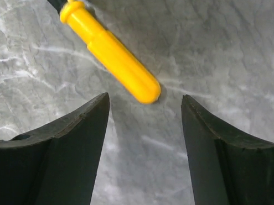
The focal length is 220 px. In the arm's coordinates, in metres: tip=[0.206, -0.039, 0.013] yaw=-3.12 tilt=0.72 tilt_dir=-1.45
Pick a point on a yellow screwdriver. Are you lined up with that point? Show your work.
Yellow screwdriver: at (109, 53)
Going straight down, the gripper lands at: (143, 98)
Gap right in the image ≈ -0.020 m
Gap up in the image ≈ 0.031 m
Image right, in the arm's axes = (cos(yaw), sin(yaw)) = (cos(-3.12), sin(-3.12)) = (-1.000, -0.022)
Image up, in the arm's axes = (-sin(yaw), cos(yaw)) = (0.022, -1.000)
Move = gap right * image right + gap up * image up = -0.020 * (-1.000, -0.022) + 0.031 * (0.022, -1.000) = (0.021, -0.031) m
Goal = tip + move = (0.206, -0.039) + (0.021, -0.031) = (0.227, -0.070) m
Distance to move = sqrt(0.021^2 + (-0.031)^2) = 0.037 m
Lined up (within 0.02 m)? 0.037 >= 0.02, so no
